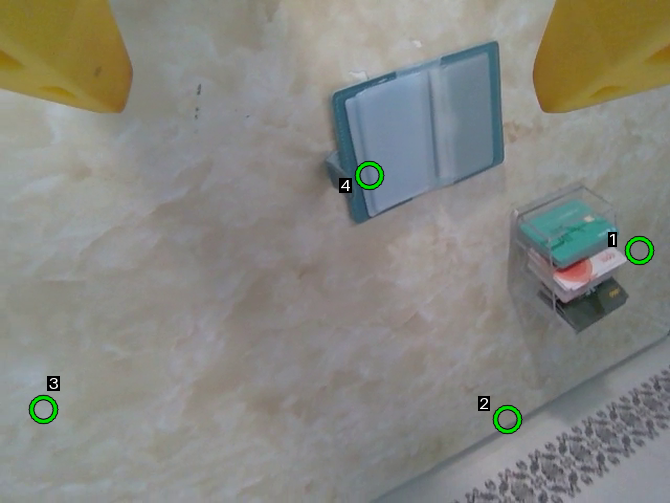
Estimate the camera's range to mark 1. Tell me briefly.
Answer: Its depth is about 591 millimetres.
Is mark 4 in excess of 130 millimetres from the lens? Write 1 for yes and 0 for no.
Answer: 1
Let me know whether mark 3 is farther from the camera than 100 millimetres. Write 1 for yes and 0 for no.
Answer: 1
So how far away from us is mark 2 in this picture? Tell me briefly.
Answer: Mark 2 sits about 593 millimetres away.
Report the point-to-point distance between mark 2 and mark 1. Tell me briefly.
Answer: Close to 311 millimetres.
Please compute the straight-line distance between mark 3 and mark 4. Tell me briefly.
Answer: It comes to 281 millimetres.
